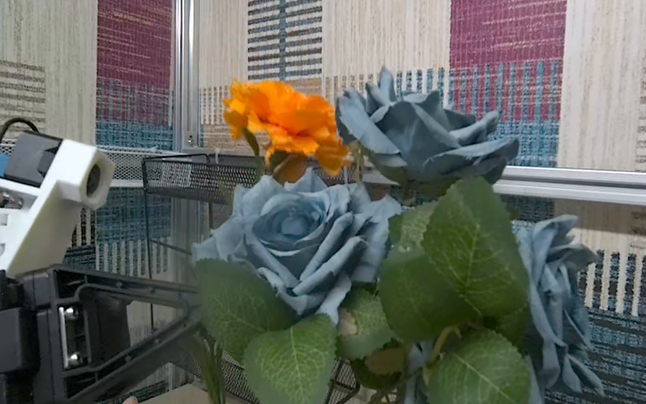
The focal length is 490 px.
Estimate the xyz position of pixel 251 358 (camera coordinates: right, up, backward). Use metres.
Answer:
(-0.027, -0.057, -0.194)

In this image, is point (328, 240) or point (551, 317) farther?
point (328, 240)

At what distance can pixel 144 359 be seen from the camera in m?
0.256

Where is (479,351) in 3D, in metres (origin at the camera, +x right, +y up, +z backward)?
(0.053, -0.047, -0.163)

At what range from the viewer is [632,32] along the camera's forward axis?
18.95 inches

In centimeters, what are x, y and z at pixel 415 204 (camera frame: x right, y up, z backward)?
(4.1, -0.1, -21.5)

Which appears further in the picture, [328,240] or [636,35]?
[636,35]

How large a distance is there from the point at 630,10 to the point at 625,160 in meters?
0.140

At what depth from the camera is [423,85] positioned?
63.1 cm

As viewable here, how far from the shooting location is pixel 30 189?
0.944 feet

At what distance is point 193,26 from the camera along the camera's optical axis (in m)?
0.899

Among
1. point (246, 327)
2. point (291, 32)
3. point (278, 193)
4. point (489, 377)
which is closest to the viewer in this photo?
point (489, 377)

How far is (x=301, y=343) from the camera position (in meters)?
0.191

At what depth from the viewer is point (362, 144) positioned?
0.205m

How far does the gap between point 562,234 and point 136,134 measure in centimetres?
79.1

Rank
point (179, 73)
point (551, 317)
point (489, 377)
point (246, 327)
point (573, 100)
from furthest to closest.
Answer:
point (179, 73) > point (573, 100) > point (246, 327) > point (551, 317) > point (489, 377)

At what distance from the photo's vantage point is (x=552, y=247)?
203 millimetres

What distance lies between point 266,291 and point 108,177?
17.2 centimetres

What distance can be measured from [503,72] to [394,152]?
1.377 ft

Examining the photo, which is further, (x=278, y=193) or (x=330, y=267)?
(x=278, y=193)

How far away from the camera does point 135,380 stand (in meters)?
0.260

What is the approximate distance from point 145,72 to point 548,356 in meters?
0.835
